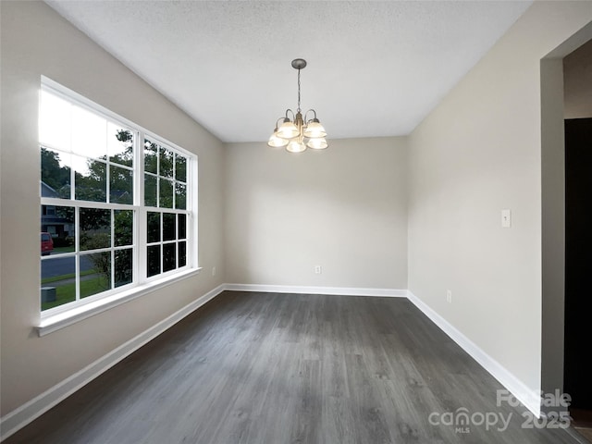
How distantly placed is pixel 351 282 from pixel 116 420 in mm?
3354

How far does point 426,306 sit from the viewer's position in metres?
3.31

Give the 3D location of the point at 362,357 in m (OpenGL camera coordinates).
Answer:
(0.60, -1.23, -2.26)

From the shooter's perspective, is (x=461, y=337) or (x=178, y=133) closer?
(x=461, y=337)

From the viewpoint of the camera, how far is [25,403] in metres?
1.50

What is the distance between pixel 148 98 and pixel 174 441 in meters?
2.89

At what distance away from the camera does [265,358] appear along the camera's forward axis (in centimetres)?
224

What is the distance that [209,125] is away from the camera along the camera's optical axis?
3.67 metres

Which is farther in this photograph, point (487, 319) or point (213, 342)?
point (213, 342)

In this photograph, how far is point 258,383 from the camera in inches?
74.2

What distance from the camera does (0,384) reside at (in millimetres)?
1368

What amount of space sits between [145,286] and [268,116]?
2501mm

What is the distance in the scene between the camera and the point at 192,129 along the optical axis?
11.3 ft

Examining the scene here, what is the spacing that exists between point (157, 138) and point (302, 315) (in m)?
2.75

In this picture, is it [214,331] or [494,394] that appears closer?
[494,394]

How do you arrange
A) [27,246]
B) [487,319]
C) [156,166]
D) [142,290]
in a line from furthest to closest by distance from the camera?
[156,166]
[142,290]
[487,319]
[27,246]

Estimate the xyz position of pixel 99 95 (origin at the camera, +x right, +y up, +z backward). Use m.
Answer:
(-1.59, 1.02, -2.02)

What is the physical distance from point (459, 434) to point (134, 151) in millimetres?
3425

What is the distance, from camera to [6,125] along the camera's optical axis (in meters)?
1.43

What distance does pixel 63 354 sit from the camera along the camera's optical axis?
173 centimetres

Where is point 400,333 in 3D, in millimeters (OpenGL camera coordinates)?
(1148, -1230, -2754)

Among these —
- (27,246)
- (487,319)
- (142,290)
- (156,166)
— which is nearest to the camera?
(27,246)

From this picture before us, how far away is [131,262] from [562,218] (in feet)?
11.3
